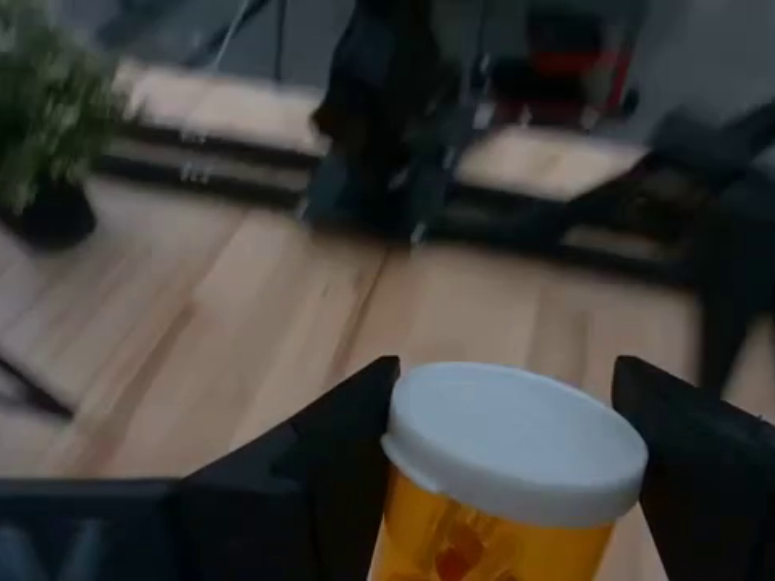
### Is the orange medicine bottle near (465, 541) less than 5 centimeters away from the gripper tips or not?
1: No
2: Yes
2

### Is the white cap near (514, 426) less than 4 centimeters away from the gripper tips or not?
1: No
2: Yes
2

